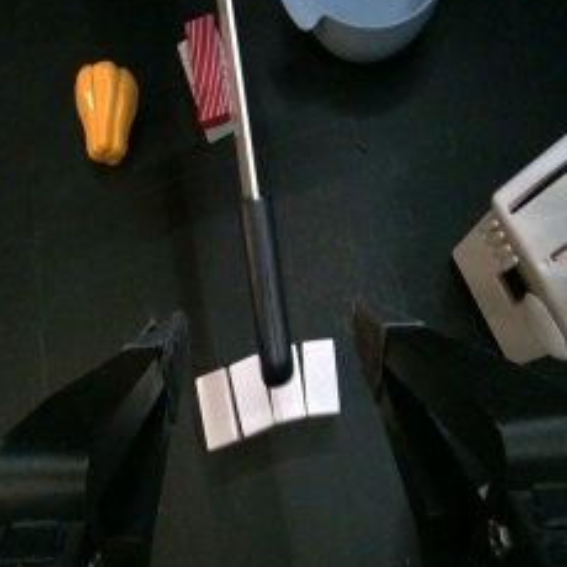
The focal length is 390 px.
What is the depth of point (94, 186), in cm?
36.2
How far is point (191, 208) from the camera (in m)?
0.345
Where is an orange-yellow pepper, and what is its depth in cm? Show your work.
Location: (104, 92)
Edge pixels: (80, 113), (134, 113)
Span in pixels = 134 - 80 = 54 px
Actual span ~ 4.7 cm
Depth = focal length * actual span / span in pixels = 390 * 4.7 / 54 = 33.9 cm
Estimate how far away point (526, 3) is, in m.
0.346
